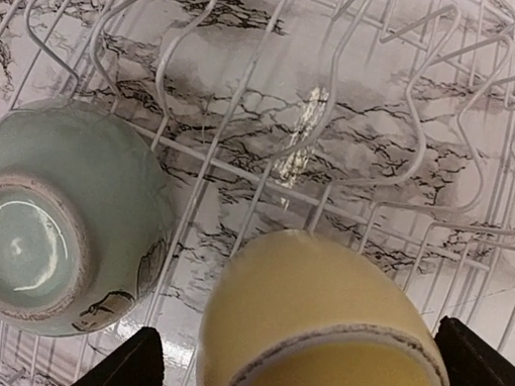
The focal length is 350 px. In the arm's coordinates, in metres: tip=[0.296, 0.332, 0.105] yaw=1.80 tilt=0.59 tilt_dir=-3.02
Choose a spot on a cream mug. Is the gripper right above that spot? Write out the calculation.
Cream mug: pixel (311, 335)
Spot straight below the gripper: (296, 348)
Error right in the image ~ 0.000 m
Error up in the image ~ 0.014 m
Image right, in the arm's axes = (cos(yaw), sin(yaw)) = (cos(1.80), sin(1.80)) = (-0.227, 0.974)
Image up, in the arm's axes = (-sin(yaw), cos(yaw)) = (-0.974, -0.227)
Move = error right * image right + error up * image up = 0.000 * (-0.227, 0.974) + 0.014 * (-0.974, -0.227) = (-0.014, -0.003) m
Goal = tip + move = (0.296, 0.332) + (-0.014, -0.003) = (0.282, 0.329) m
Length of the move = sqrt((-0.014)**2 + (-0.003)**2) = 0.014 m
Lined up (within 0.02 m)? 0.014 < 0.02, so yes
